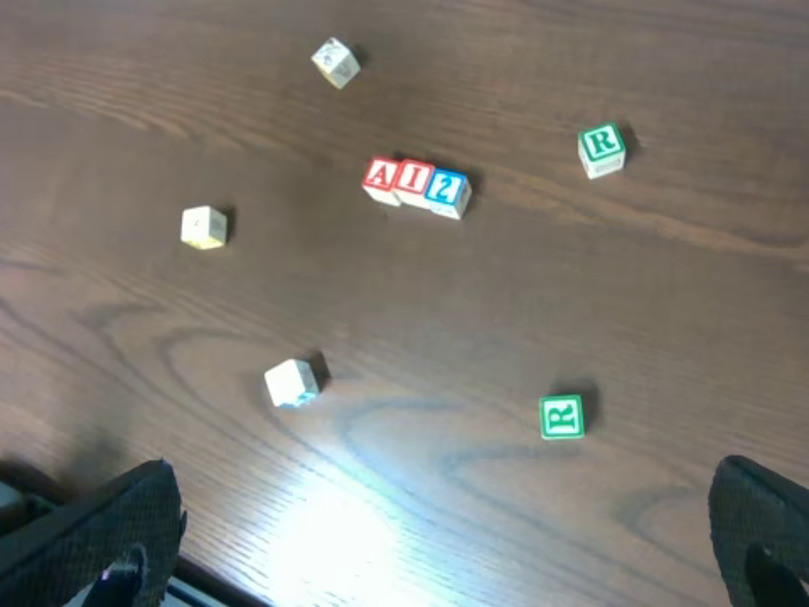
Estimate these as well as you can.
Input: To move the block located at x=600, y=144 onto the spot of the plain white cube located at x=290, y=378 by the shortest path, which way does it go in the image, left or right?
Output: Left
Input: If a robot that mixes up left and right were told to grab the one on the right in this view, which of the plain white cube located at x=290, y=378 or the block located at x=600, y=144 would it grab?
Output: The plain white cube
